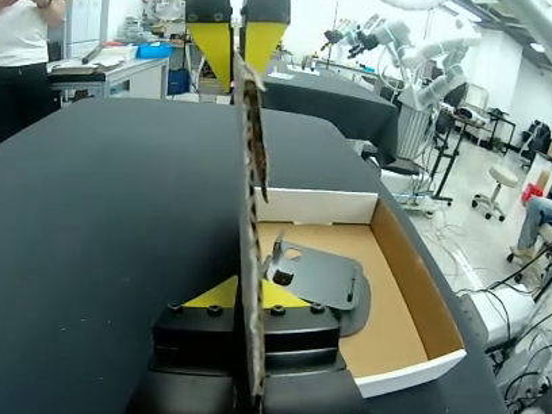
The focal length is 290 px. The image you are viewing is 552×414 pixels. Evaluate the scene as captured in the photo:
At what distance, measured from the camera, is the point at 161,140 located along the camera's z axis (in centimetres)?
45.0

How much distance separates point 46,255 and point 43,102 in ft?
4.100

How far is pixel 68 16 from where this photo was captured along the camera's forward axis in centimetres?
214.9

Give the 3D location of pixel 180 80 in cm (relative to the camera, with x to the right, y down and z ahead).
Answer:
(-132.9, -178.3, 358.5)

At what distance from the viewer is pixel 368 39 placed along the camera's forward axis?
1213 millimetres

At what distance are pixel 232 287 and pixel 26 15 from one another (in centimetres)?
133.8

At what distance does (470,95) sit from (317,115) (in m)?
5.087

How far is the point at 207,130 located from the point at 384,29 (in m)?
1.170

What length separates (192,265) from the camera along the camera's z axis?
0.790 feet

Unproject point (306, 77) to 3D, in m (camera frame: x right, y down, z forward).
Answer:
(0.170, -0.661, 1.363)

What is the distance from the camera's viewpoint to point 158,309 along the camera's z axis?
0.638 ft

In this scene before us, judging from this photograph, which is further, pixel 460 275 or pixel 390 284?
pixel 460 275

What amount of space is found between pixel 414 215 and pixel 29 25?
2472 mm

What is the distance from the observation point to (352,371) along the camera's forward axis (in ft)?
0.536

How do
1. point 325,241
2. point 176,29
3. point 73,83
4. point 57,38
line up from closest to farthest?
point 325,241, point 73,83, point 57,38, point 176,29

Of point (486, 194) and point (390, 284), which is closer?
point (390, 284)

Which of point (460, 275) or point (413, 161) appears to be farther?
point (413, 161)

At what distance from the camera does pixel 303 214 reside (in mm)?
310

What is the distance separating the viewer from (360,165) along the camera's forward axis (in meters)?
0.495

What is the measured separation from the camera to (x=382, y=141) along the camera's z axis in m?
1.244

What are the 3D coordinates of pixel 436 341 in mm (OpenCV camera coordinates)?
(119, 100, 168)

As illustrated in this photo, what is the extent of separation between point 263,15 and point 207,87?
13.352 feet

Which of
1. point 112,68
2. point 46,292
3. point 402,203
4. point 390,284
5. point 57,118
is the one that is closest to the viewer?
point 46,292
